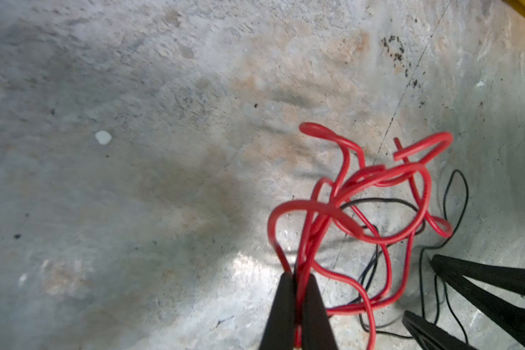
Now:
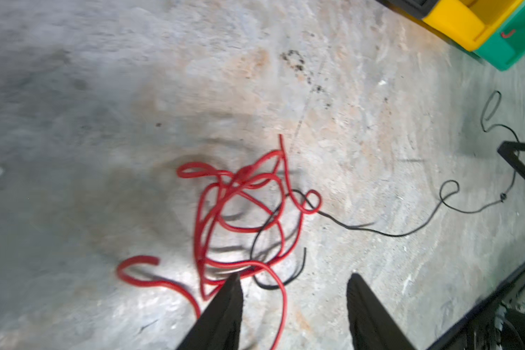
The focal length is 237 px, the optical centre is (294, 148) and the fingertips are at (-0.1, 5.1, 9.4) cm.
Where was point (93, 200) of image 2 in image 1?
[187, 179]
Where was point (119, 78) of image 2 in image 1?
[224, 49]
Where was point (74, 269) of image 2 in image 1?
[164, 250]
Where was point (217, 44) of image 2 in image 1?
[320, 21]
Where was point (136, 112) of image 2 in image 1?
[236, 89]
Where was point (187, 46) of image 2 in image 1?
[291, 21]
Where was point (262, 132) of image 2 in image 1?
[353, 126]
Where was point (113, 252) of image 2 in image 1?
[201, 238]
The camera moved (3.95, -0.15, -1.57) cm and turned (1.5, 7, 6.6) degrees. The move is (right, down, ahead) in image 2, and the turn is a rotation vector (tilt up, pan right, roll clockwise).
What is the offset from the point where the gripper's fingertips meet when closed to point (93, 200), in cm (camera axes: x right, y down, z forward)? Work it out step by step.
In image 1: (187, 179)
Lens distortion: small
Corrected for the turn = (187, 179) rotated by (-1.5, -7, -6.6) degrees = (154, 202)
Shift in x = 154 - 93 = 61 px
Pixels from centre = 154 - 294 = -140 px
Depth = (focal length * move right - pixels from centre * move ahead) / shift = (237 * 3.95 - (-140) * (-1.57)) / 61 = (936.15 - 219.8) / 61 = 716.35 / 61 = 11.7 cm
Right of the camera: about -10.0 cm
Down from the camera: about 2.4 cm
Offset = (right, down, depth) - fingertips = (-10.0, 2.4, 11.7) - (-0.1, 5.1, 9.4) = (-9.9, -2.7, 2.3) cm
Is that point where the fingertips would close? no
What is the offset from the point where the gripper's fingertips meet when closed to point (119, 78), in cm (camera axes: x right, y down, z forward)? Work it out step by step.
In image 1: (224, 49)
Lens distortion: small
Corrected for the turn = (224, 49) rotated by (-1.5, -7, -6.6) degrees = (181, 62)
Shift in x = 181 - 119 = 62 px
Pixels from centre = 181 - 294 = -113 px
Depth = (focal length * move right - pixels from centre * move ahead) / shift = (237 * 3.95 - (-113) * (-1.57)) / 62 = (936.15 - 177.41) / 62 = 758.74 / 62 = 12.2 cm
Right of the camera: about -9.0 cm
Down from the camera: about -3.4 cm
Offset = (right, down, depth) - fingertips = (-9.0, -3.4, 12.2) - (-0.1, 5.1, 9.4) = (-8.9, -8.5, 2.8) cm
Is that point where the fingertips would close? no
